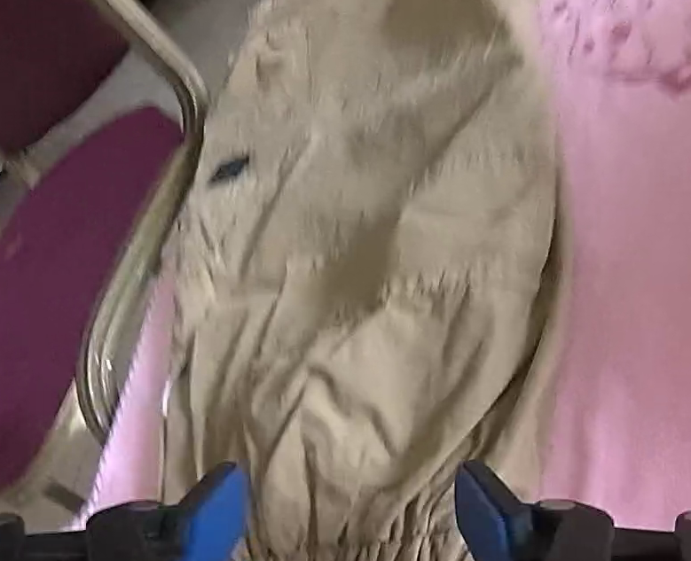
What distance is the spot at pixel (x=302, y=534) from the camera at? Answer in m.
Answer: Roughly 0.208 metres.
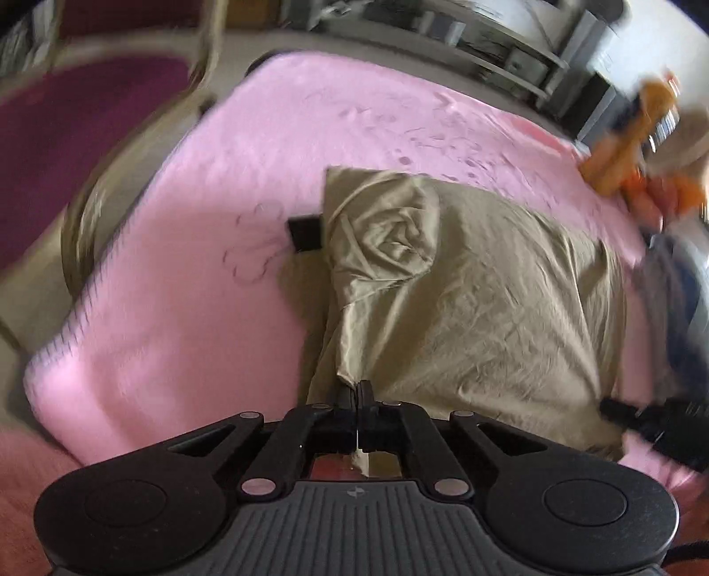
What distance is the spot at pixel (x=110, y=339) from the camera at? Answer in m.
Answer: Roughly 0.184 metres.
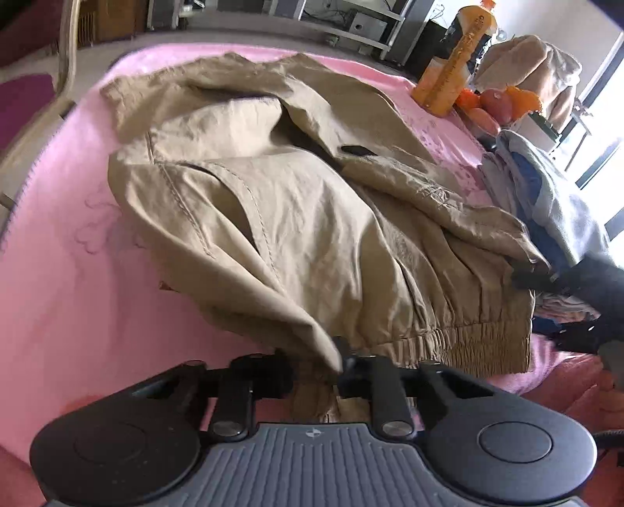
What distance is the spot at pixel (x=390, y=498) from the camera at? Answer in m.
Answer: Roughly 0.041 metres.
